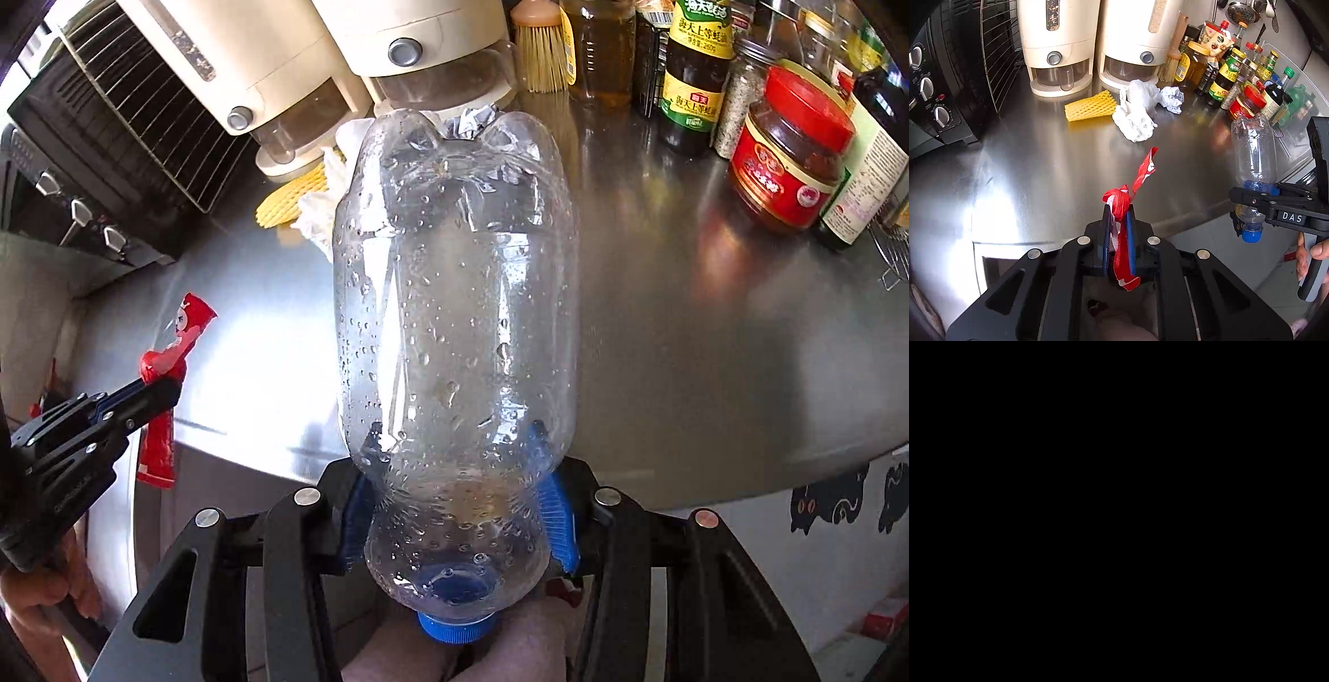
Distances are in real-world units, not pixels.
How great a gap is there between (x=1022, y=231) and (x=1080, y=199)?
87 mm

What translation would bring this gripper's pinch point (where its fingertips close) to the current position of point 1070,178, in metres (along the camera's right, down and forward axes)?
(-0.065, -0.022, 0.079)

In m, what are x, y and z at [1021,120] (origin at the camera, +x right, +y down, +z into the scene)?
(-0.182, -0.092, 0.254)

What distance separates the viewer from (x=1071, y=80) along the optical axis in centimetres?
26.5

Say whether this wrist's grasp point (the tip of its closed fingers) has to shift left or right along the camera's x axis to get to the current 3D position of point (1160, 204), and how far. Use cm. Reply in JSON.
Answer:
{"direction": "right", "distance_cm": 5.5}

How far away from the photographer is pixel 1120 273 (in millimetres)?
90

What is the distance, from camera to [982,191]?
0.580ft

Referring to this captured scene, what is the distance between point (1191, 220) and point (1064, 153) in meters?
0.20

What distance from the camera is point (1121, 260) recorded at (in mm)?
94

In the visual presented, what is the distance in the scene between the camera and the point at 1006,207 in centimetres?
17.4

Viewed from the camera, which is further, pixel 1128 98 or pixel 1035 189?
pixel 1128 98

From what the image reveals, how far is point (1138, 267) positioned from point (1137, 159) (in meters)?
0.19

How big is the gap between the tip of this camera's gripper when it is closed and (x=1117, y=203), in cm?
3.6

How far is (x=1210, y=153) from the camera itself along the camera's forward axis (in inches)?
10.61

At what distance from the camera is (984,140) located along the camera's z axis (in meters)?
0.22

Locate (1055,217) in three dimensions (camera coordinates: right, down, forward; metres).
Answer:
(-0.077, 0.059, 0.181)

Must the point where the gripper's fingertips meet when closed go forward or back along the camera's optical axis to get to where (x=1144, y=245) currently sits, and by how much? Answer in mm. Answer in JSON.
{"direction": "back", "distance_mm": 60}

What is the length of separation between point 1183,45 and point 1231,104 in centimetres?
20.0

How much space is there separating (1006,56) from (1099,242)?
0.43 meters

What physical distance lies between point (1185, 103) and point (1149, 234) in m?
0.36

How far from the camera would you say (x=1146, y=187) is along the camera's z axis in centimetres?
21.8

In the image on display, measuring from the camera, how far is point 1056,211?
0.609ft

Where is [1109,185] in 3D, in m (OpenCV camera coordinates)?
(-0.013, 0.021, 0.213)

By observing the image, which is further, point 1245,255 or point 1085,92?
point 1245,255

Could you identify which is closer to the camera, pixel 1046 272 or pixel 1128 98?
pixel 1046 272

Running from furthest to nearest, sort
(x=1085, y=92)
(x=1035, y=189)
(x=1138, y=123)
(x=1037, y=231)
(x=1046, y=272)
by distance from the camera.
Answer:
(x=1085, y=92) > (x=1138, y=123) > (x=1035, y=189) > (x=1037, y=231) > (x=1046, y=272)

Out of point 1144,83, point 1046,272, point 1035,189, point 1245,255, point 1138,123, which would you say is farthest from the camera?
point 1245,255
